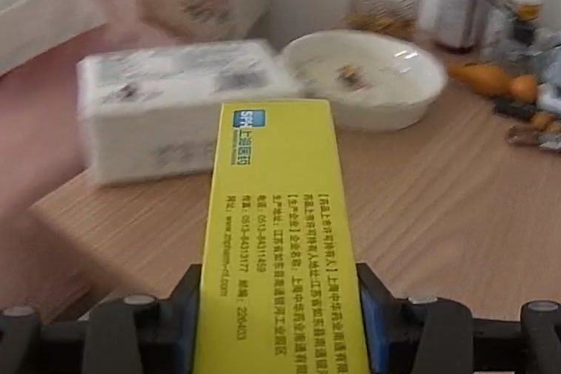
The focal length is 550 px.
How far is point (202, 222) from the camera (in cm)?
31.6
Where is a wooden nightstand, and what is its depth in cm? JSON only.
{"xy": [481, 222], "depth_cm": 32.7}
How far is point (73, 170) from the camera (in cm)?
44.6
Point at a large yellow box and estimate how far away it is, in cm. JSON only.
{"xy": [280, 356], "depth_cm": 10.4}
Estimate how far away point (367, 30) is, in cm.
51.3
